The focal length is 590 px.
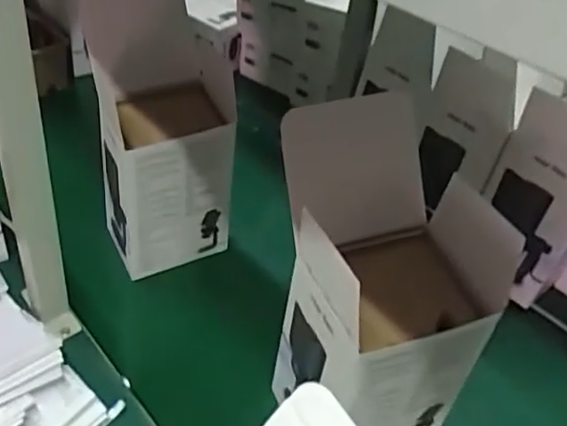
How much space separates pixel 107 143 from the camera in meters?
0.72

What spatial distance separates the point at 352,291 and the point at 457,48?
16.10 inches

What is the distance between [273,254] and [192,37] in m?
0.48

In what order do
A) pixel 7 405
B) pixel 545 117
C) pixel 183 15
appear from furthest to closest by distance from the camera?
pixel 183 15 → pixel 545 117 → pixel 7 405

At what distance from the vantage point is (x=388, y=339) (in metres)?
0.52

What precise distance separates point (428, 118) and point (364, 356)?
1.415 ft

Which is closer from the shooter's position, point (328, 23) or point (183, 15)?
point (328, 23)

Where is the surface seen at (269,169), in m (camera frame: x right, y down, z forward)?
(-0.029, -0.082, 1.113)

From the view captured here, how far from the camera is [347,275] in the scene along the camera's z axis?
1.614 ft

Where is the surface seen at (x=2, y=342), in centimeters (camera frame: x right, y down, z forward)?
(-32.7, 15.1, 67.4)

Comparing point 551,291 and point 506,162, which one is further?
point 551,291

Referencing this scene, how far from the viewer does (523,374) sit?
0.81 m

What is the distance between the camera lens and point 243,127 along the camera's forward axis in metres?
1.14

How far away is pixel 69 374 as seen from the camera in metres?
0.67

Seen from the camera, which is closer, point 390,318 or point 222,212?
point 390,318

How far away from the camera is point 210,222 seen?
0.82 metres

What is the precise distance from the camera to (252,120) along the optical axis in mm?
1193

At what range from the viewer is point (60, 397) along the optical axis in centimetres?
65.0

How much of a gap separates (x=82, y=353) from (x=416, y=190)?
0.44 m

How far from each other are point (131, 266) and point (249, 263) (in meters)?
0.17

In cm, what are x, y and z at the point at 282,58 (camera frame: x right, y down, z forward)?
(-0.2, -29.4, 111.0)

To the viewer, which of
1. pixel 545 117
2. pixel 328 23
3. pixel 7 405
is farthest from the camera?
pixel 328 23

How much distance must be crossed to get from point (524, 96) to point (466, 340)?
313 millimetres
